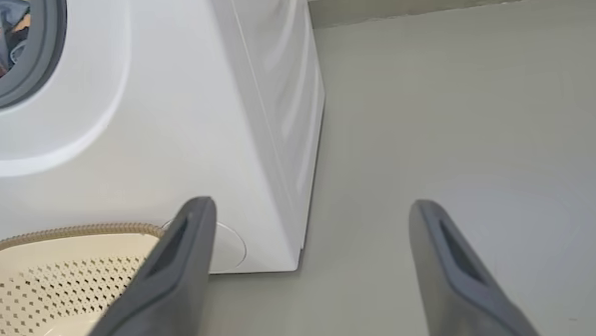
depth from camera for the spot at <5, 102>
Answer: 19.6 inches
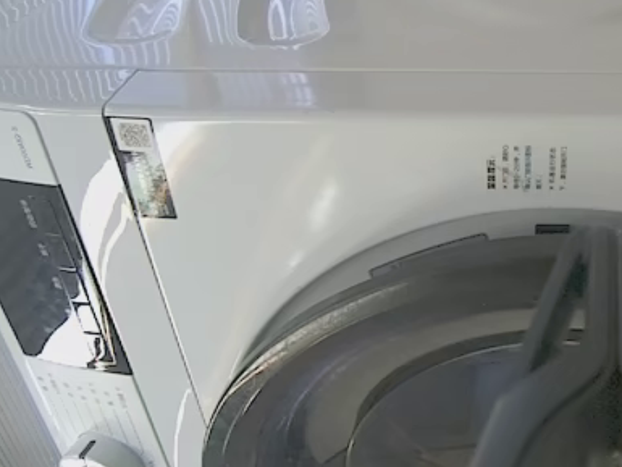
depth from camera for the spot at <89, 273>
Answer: 21.6 inches
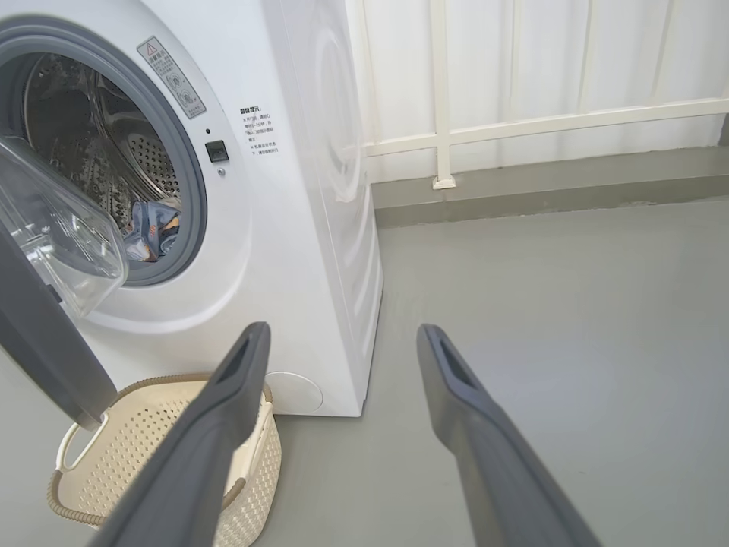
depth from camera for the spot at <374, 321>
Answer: 28.0 inches
